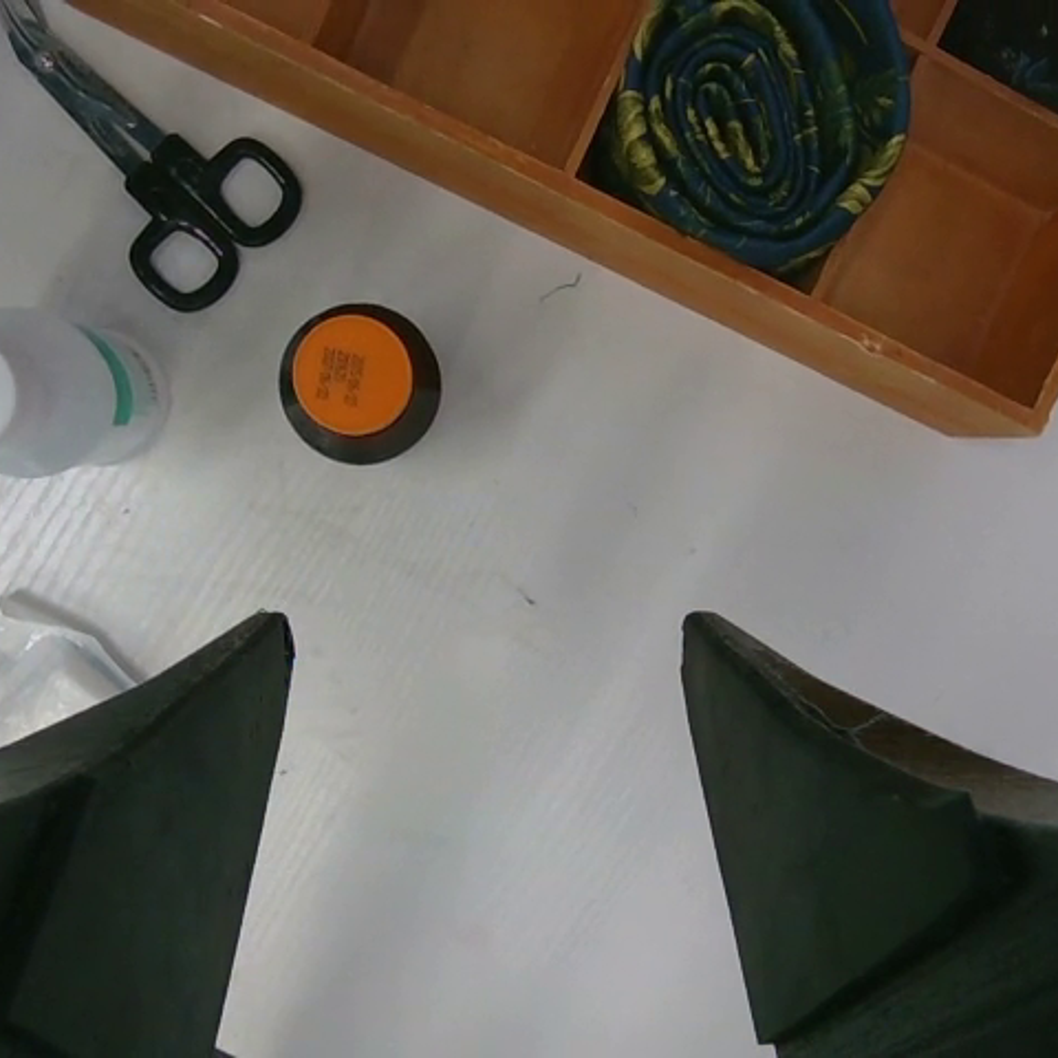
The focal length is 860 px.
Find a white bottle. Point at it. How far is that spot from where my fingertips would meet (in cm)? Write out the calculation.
Where the fingertips would meet: at (485, 629), depth: about 14.9 cm
White bottle: at (23, 391), depth: about 20.0 cm
Forward = object depth - fingertip depth = 20.0 - 14.9 = 5.1 cm
Right of the fingertips: about -10.9 cm
Down from the fingertips: about -5.0 cm
Distance = sqrt(forward^2 + right^2 + down^2) = sqrt(5.1^2 + (-10.9)^2 + (-5.0)^2) = 13.0 cm
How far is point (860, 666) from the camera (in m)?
0.328
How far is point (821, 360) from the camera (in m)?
0.298
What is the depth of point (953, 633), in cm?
33.0
